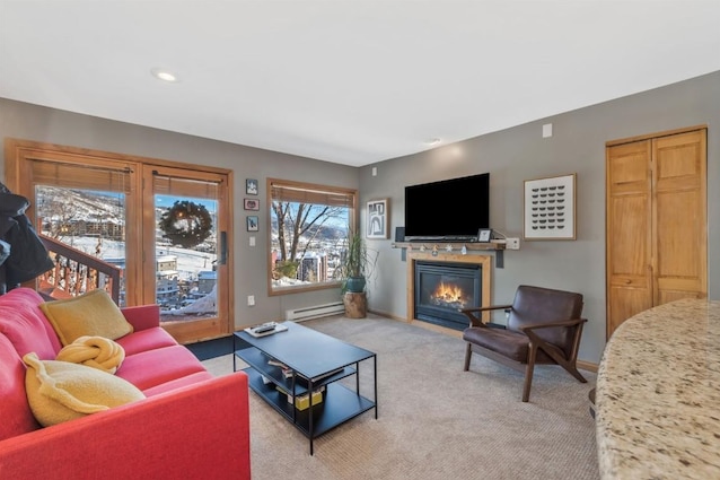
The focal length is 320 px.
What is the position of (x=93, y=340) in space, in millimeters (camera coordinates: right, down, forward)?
(-1577, 592, 1860)

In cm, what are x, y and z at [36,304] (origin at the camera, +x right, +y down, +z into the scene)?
(-218, 43, 212)

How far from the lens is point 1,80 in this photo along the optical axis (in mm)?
2407

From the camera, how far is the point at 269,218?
4.32 m

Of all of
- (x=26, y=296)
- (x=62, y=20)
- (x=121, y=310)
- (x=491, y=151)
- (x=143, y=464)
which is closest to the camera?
(x=143, y=464)

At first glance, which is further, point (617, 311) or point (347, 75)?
point (617, 311)

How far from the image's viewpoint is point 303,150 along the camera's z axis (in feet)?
14.2

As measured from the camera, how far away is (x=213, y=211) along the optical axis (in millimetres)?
3946

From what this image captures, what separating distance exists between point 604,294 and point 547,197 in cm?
103

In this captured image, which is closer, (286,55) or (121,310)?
(286,55)

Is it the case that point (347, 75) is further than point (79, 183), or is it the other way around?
point (79, 183)

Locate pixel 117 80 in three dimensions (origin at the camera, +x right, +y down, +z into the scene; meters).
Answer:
(-1.86, -1.22, 2.42)

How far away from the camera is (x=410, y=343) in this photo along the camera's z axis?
3.65 metres

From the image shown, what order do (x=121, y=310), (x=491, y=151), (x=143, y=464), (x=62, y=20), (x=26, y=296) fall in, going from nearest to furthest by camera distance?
(x=143, y=464) < (x=62, y=20) < (x=26, y=296) < (x=121, y=310) < (x=491, y=151)

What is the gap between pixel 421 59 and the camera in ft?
7.07

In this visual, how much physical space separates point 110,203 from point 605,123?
4891mm

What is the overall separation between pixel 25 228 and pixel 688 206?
5.30m

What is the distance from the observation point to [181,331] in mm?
3676

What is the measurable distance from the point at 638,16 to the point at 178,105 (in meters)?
3.40

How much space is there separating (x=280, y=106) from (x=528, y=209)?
2.71 m

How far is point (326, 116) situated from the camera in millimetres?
3144

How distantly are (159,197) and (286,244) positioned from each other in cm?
170

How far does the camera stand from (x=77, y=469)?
3.21 ft
